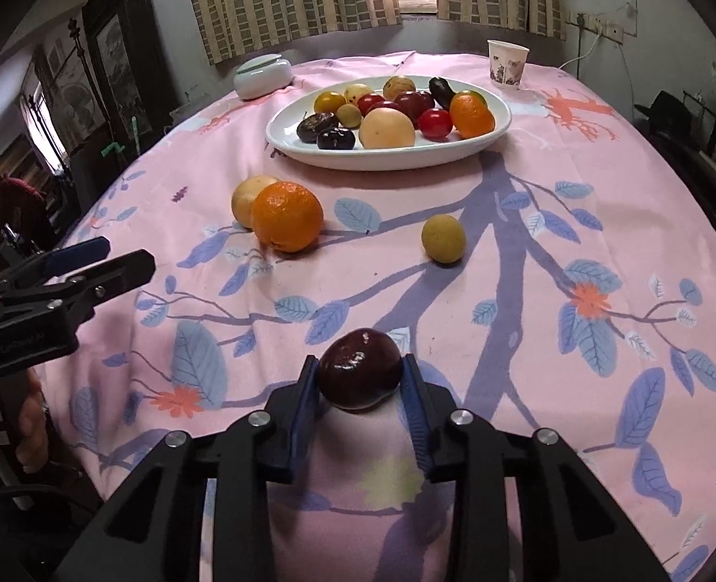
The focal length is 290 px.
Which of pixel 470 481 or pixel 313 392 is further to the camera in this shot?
pixel 313 392

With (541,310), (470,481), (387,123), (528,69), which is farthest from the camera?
(528,69)

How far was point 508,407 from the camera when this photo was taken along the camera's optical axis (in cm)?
10.8

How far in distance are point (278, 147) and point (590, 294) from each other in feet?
0.836

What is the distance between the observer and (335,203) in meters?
0.211

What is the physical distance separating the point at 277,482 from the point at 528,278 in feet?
0.508

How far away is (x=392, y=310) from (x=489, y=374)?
0.059 m

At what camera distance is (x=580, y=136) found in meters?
0.226

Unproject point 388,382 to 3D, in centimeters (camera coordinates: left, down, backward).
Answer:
(-1.2, 3.5, -10.9)

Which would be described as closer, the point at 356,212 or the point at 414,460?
the point at 414,460

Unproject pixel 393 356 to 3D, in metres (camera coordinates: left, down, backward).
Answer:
(-0.014, 0.026, -0.112)

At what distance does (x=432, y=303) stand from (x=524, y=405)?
0.070 m

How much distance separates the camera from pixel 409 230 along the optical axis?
183mm

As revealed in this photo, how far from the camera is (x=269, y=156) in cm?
27.4

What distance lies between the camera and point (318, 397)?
0.119 metres

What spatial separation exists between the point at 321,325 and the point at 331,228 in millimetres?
76

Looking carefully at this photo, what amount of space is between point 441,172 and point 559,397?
184 mm

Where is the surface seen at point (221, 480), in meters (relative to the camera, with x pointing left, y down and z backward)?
(0.032, 0.044, -0.052)

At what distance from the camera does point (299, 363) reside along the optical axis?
138 mm

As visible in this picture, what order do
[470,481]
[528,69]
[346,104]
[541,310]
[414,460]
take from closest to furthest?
[470,481]
[414,460]
[541,310]
[346,104]
[528,69]

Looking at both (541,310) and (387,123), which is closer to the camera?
(541,310)

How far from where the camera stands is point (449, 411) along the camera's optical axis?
8.2cm

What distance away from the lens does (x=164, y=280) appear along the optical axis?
0.195m
